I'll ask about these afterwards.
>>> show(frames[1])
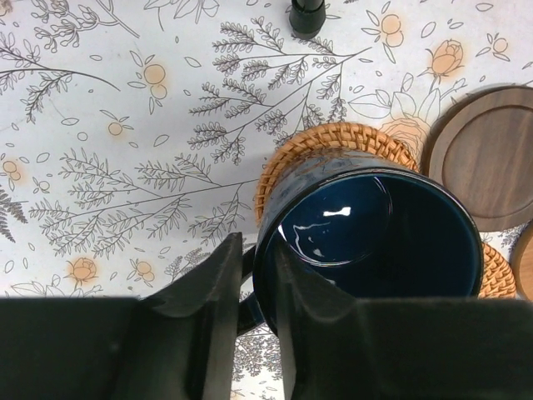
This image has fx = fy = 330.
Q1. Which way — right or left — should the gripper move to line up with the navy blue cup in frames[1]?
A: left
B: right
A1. B

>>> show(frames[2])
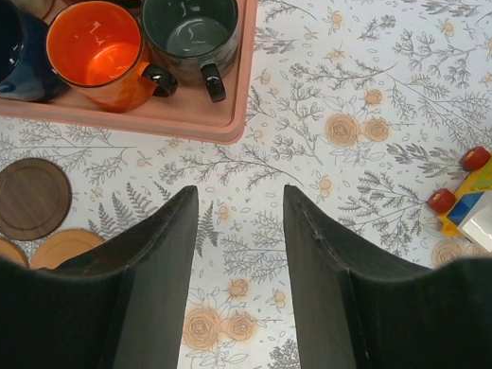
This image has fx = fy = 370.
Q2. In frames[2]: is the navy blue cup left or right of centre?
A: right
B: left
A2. B

